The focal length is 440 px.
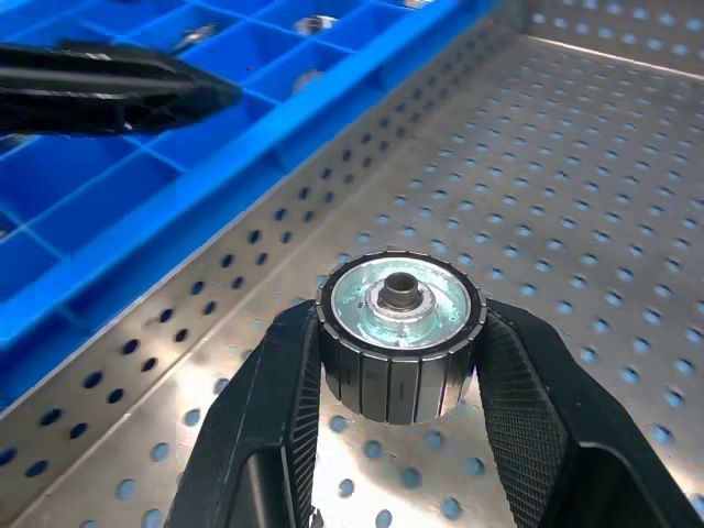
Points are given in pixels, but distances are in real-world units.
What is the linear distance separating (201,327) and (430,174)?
147 millimetres

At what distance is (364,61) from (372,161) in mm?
51

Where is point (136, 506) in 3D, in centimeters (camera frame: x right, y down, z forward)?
(-7.4, 8.7, 15.4)

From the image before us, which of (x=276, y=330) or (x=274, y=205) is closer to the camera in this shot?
(x=276, y=330)

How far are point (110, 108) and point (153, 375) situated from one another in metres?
0.105

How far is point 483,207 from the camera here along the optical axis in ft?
0.754

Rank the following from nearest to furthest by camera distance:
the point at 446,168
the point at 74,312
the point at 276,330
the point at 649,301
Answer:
the point at 276,330 → the point at 74,312 → the point at 649,301 → the point at 446,168

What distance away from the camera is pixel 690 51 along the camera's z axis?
0.285 m

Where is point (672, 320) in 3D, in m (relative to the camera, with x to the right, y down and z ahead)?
(0.141, 0.025, 0.185)

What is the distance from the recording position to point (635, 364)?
0.175m

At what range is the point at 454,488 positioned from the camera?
0.149m

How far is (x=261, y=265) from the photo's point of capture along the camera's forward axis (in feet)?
0.639

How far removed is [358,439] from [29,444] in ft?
0.369

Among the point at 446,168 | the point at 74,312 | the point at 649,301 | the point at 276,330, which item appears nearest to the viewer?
the point at 276,330

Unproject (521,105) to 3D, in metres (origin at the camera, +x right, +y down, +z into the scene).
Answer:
(0.114, -0.101, 0.278)

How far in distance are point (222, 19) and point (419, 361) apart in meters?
0.285

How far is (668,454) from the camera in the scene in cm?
15.3

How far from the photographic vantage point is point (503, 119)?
27.3 cm

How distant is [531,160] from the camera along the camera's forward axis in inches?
9.78

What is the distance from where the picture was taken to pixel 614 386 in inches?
6.68

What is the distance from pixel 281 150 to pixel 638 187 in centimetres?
19.1

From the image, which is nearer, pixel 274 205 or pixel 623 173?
pixel 274 205

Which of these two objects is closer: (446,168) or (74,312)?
(74,312)
